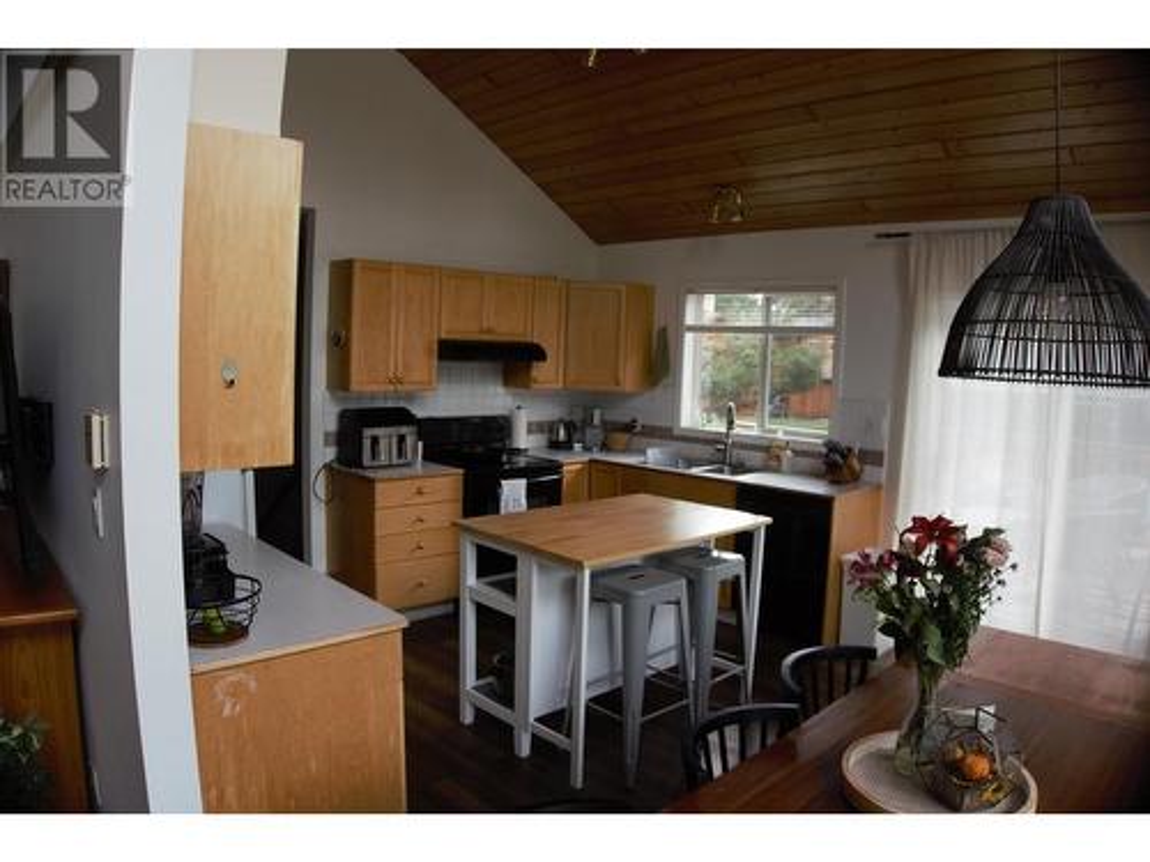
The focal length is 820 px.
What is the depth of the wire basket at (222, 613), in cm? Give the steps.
Edges: (187, 609), (258, 609)
Actual span ≈ 17.1 cm
Span in the image = 258 - 187 = 71 px
Depth = focal length × actual span / span in the image = 820 × 17.1 / 71 = 197.5 cm
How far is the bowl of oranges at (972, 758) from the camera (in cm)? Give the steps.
Edges: (968, 707), (968, 811)
Actual span ≈ 20.6 cm
Span in the image = 811 - 707 = 104 px
Depth = focal length × actual span / span in the image = 820 × 20.6 / 104 = 162.4 cm
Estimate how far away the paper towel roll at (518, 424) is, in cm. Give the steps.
Edges: (519, 405), (519, 449)
Actual span ≈ 29.6 cm
Span in the image = 449 - 405 = 44 px
Depth = focal length × actual span / span in the image = 820 × 29.6 / 44 = 551.6 cm
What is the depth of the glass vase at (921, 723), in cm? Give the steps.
Edges: (930, 662), (910, 775)
Actual span ≈ 24.2 cm
Span in the image = √((930 - 910)² + (775 - 662)²) = 115 px
Depth = focal length × actual span / span in the image = 820 × 24.2 / 115 = 172.6 cm
